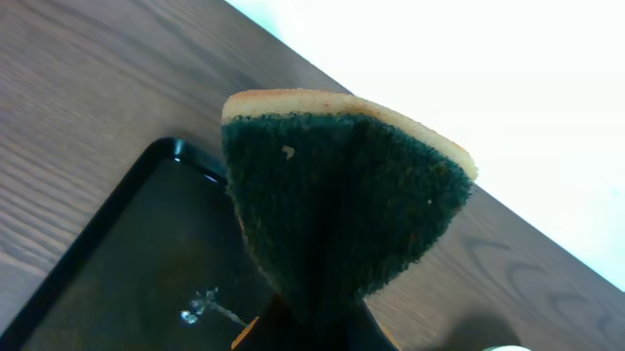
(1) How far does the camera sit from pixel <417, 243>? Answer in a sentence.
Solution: That's 6.7cm.
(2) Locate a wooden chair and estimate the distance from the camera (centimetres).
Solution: This photo doesn't show any wooden chair.
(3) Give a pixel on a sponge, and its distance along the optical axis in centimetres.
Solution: <341, 195>, 6.9cm
